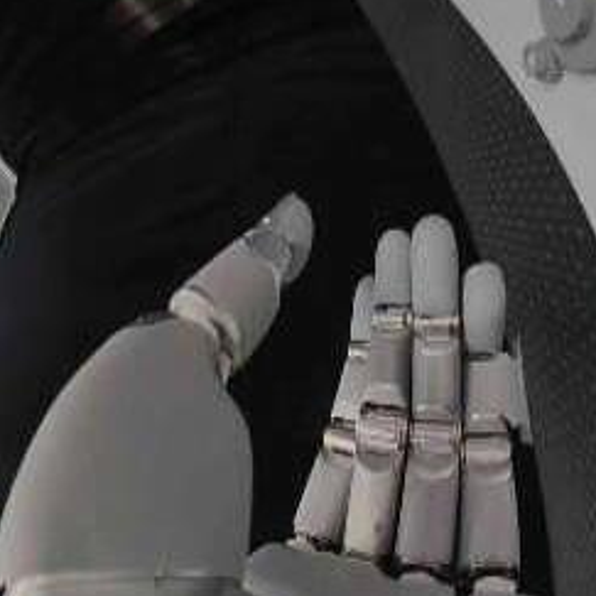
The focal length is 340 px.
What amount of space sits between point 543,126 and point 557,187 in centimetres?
3.5

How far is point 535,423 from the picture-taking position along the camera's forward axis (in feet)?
0.81

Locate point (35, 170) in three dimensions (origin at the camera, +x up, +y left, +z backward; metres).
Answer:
(0.662, 1.527, -1.569)

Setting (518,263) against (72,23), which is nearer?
(518,263)

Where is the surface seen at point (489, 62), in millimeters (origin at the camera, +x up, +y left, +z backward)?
(162, -160, -234)

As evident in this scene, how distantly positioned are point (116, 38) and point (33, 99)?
1.787 feet

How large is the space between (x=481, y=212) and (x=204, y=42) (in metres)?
1.57

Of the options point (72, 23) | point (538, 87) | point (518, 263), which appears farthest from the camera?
point (72, 23)

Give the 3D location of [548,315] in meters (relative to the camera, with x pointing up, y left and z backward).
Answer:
(-0.004, -0.194, -0.219)

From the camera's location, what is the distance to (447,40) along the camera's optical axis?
0.979ft

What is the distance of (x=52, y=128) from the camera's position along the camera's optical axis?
150.1 centimetres

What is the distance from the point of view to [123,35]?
127.3cm

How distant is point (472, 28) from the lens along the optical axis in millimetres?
243

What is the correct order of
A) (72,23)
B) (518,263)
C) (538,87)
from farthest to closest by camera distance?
(72,23) → (518,263) → (538,87)

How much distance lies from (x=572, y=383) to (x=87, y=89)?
2001 millimetres

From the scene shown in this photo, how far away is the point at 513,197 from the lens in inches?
9.83

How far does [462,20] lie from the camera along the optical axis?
0.839 feet

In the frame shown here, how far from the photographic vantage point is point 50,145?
61.89 inches

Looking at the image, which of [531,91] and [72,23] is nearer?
[531,91]

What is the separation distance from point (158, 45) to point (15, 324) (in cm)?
123.9

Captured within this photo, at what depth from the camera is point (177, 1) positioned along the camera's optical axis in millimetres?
1221

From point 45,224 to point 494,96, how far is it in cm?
180.0
